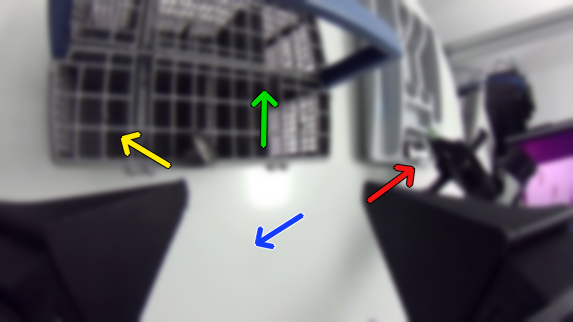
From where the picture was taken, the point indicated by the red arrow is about 21.9 inches away.
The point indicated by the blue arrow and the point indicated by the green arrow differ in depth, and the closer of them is the point indicated by the green arrow.
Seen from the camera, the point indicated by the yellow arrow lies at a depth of 6.0 inches.
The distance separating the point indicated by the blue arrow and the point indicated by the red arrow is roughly 15.0 inches.
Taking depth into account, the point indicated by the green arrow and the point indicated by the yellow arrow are 4.3 inches apart.
